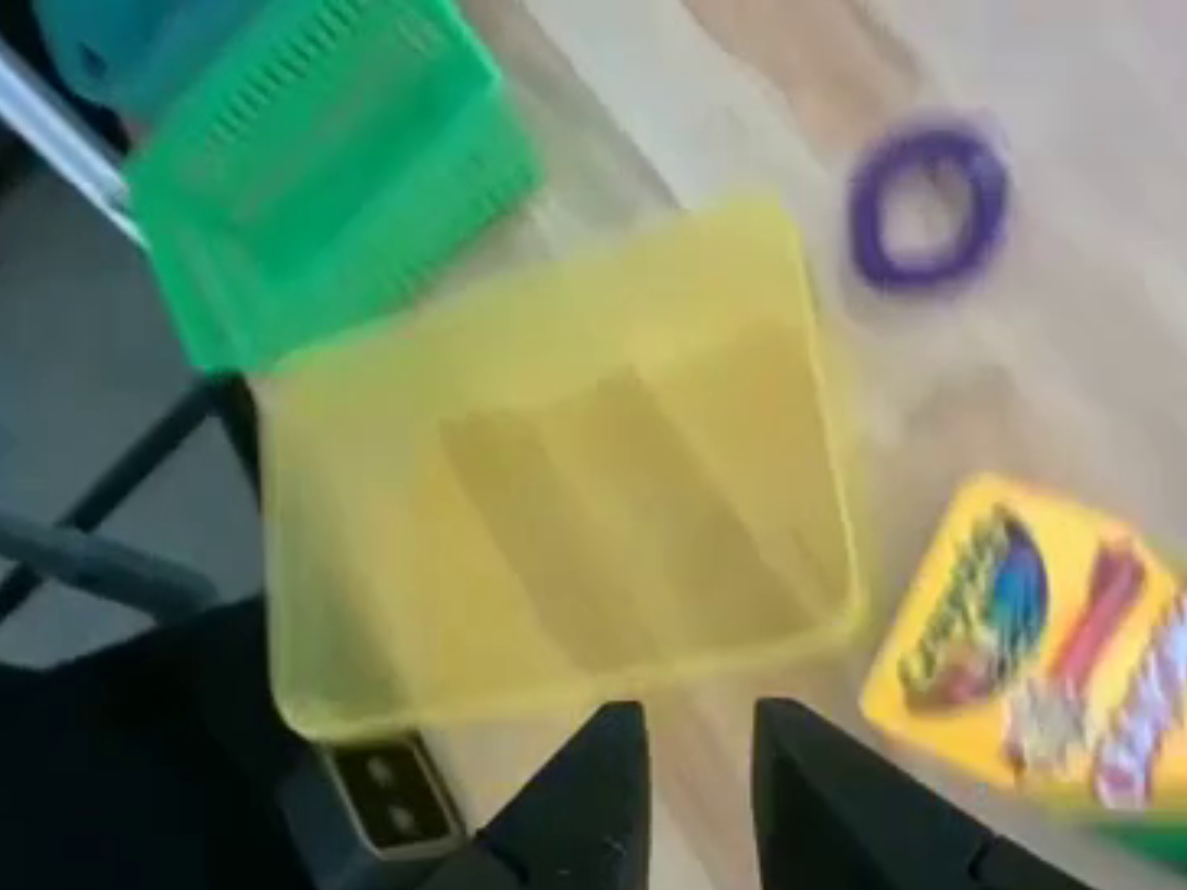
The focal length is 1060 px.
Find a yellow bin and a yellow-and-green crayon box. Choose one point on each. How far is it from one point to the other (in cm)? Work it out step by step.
Yellow bin: pixel (555, 519), depth ≈ 37.2 cm
Yellow-and-green crayon box: pixel (1097, 682), depth ≈ 26.1 cm
Offset across the image ≈ 14.8 cm
Depth offset = 37.2 − 26.1 = 11.1 cm
Total distance = √(offset across the image² + depth offset²) = √(14.8² + 11.1²) = 18.5 cm
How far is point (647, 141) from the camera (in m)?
0.38
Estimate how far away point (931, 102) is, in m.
0.33
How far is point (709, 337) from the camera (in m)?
0.35
